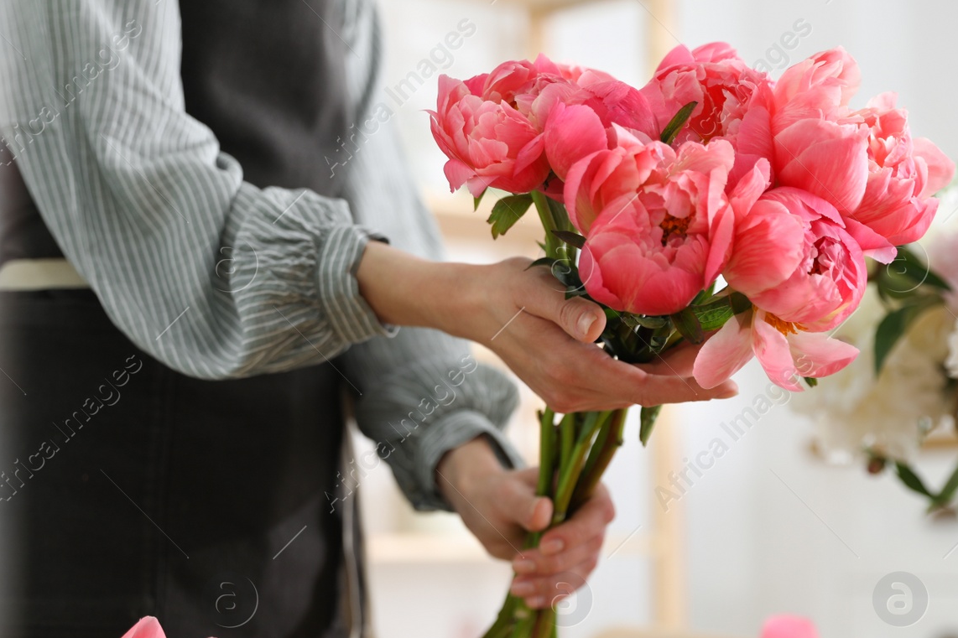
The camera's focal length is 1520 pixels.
Find the distance between the shirt cuff at pixel (347, 286) and the bundle of stems at pixel (565, 490). In inches, please. Roughly is fine. Just the number. Answer: 8
Tell me how far into the scene the shirt cuff at pixel (347, 286) sits, measured from the camera. In inches, please. Roughly is fine. Just the number. Answer: 37
Report the depth value at the pink peony bouquet at pixel (684, 232). In inches, please. Roughly is fine. Just the number. Answer: 28
Estimate depth: the bundle of stems. In inches, please. Roughly is fine. Just the number. Answer: 39
